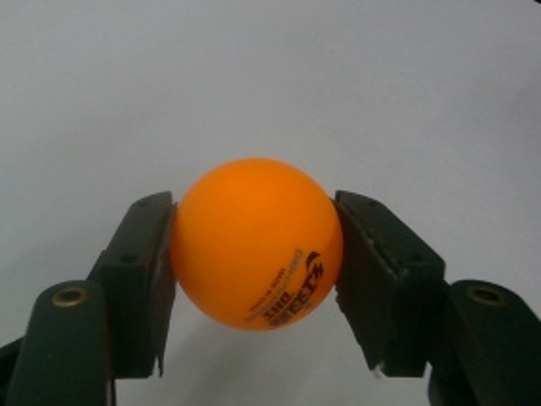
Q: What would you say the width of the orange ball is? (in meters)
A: The orange ball is roughly 0.033 m across.
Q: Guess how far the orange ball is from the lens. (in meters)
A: Measured from the camera, the orange ball is 0.069 m away.
